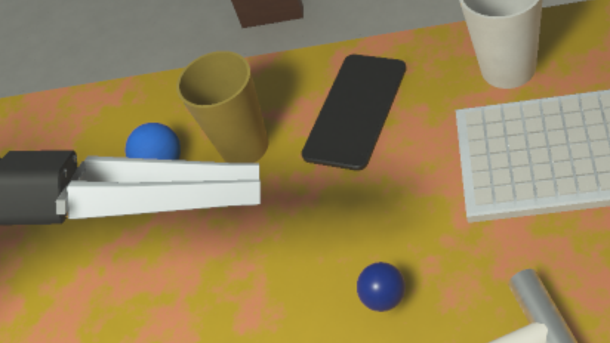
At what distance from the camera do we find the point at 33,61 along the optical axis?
2.514m

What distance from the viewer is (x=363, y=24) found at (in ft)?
7.566

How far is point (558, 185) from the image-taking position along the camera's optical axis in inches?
32.65

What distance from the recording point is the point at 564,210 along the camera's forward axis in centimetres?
82.8

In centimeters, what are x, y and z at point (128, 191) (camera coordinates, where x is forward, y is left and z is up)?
(60.2, 11.3, -1.2)

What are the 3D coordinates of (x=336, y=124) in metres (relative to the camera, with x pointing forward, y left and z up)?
(0.948, -0.033, 0.048)

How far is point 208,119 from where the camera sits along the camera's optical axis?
88.4 centimetres

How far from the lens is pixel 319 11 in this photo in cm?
237.4

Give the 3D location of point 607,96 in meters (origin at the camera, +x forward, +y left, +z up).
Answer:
(0.876, -0.296, 0.072)

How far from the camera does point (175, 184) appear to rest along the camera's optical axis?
0.610m

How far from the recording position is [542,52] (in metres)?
0.952

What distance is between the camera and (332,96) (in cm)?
97.3
